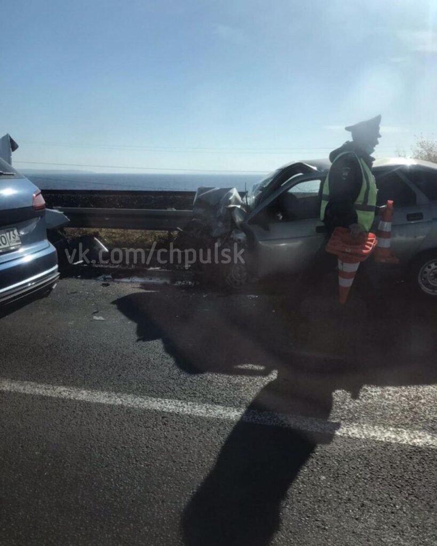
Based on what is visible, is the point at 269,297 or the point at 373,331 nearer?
the point at 373,331

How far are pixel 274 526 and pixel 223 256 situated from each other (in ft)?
15.4

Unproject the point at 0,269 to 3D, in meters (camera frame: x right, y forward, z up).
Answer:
(-1.70, 4.12, 0.03)

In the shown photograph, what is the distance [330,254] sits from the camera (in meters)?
5.26

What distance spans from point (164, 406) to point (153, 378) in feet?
1.64

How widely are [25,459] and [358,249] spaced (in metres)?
3.27

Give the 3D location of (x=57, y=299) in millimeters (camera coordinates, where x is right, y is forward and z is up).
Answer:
(-1989, 6527, -327)

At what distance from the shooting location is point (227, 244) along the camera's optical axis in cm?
690

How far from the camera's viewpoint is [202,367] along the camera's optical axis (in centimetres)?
432

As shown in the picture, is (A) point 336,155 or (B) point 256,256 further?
(B) point 256,256

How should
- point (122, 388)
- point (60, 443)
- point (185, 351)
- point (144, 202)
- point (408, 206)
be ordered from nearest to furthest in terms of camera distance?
point (60, 443), point (122, 388), point (185, 351), point (408, 206), point (144, 202)

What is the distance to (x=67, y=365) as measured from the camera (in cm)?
442

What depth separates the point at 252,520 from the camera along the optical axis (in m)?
2.53

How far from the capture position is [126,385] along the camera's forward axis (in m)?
4.02

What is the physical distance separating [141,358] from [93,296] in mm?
2349

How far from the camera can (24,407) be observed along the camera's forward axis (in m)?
3.70

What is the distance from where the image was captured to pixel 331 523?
2.50 metres

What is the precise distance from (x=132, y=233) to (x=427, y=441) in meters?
8.46

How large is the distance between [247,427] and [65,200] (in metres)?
12.2

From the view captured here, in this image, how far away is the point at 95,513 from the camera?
102 inches

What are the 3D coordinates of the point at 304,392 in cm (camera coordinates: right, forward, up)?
(63, 384, -87)

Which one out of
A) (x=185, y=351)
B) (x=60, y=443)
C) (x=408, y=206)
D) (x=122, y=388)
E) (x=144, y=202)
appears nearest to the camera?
(x=60, y=443)

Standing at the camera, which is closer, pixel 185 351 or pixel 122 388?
pixel 122 388
